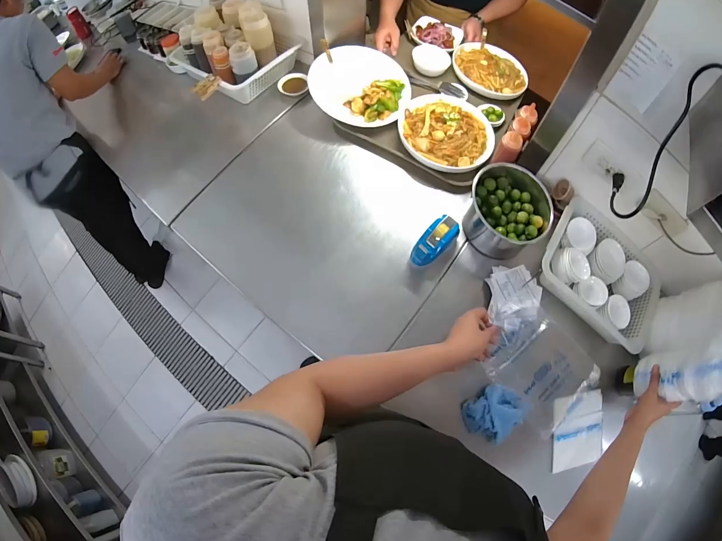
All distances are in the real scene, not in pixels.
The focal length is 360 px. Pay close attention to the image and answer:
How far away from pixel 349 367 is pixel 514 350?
1.064 ft

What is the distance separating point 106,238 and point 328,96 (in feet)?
4.231

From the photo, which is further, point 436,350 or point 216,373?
point 216,373

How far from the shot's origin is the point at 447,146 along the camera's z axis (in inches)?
30.11

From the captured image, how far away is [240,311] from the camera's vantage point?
1481 millimetres

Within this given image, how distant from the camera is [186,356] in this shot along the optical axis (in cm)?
149.0

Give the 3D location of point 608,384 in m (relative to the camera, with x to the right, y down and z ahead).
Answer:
(0.571, 0.260, 0.639)

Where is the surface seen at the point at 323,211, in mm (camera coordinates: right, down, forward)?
(-83, -133, 787)

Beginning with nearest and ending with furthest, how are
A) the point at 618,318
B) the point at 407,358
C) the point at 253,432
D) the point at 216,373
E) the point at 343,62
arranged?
1. the point at 253,432
2. the point at 407,358
3. the point at 618,318
4. the point at 343,62
5. the point at 216,373

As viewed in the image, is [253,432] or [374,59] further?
[374,59]

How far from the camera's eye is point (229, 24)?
2.422 feet

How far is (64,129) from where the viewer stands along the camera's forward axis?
687 millimetres

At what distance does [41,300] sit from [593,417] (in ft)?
8.577

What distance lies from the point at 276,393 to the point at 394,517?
8.35 inches

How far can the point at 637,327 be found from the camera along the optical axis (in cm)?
61.3

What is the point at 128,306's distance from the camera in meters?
1.538

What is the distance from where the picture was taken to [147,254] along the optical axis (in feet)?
4.698

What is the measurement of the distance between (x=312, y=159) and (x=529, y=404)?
698 millimetres

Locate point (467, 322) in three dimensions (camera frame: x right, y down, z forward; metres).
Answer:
(0.177, 0.086, 0.571)

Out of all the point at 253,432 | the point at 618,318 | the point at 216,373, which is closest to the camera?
the point at 253,432

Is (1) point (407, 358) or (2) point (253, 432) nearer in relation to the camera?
(2) point (253, 432)

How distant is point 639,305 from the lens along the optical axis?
25.53 inches

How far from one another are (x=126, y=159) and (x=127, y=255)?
2.597 ft
